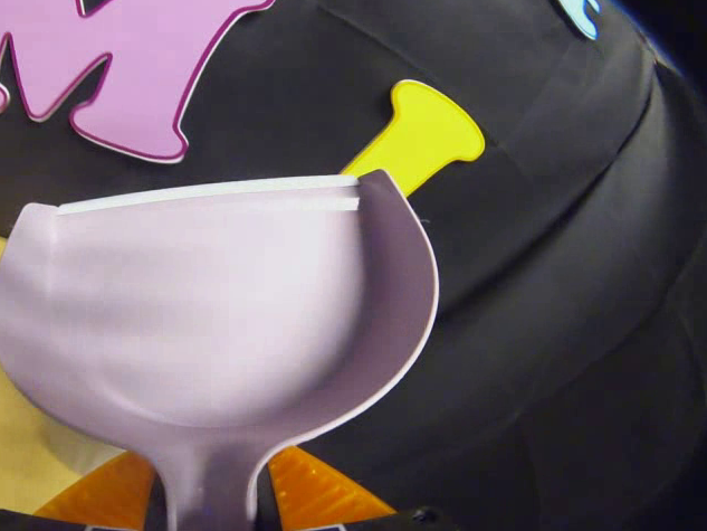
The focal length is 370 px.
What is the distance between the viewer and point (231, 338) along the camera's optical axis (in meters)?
0.141

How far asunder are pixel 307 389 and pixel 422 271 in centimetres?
7.1

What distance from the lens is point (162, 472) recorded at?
0.082 metres

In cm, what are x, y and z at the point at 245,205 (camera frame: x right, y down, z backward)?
(-5.1, -3.4, -16.6)

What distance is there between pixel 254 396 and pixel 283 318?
0.130 feet

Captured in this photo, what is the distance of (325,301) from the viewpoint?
0.516 ft

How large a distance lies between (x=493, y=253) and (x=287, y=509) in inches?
20.77

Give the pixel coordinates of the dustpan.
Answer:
(211, 320)

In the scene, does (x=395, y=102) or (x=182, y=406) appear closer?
(x=182, y=406)

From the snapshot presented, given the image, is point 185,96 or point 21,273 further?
point 185,96

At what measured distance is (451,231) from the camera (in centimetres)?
50.6

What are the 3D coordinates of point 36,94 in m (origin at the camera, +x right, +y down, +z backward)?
(-0.294, -0.216, -0.217)

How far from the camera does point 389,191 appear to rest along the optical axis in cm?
17.5

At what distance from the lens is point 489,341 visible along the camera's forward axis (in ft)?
1.903

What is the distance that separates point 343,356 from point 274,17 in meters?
0.330

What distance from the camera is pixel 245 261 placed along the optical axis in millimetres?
156

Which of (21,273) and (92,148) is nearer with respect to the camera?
(21,273)

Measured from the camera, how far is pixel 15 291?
0.336ft
